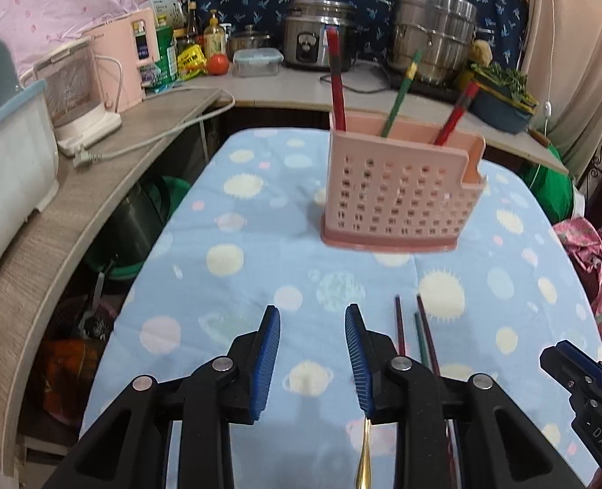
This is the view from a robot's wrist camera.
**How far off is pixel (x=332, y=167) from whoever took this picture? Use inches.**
Around 10.2 inches.

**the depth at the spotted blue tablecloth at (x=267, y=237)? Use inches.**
Around 13.3 inches.

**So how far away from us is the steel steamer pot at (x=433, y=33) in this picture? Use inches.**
Around 20.6 inches.

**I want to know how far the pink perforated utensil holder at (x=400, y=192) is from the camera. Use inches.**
Around 10.5 inches.

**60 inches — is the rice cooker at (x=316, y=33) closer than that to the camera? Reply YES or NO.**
YES.

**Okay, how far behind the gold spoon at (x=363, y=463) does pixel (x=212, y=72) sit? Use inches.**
Around 21.6 inches.

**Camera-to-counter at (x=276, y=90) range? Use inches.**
Around 24.3 inches.

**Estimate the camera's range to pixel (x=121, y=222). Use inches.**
Around 18.9 inches.

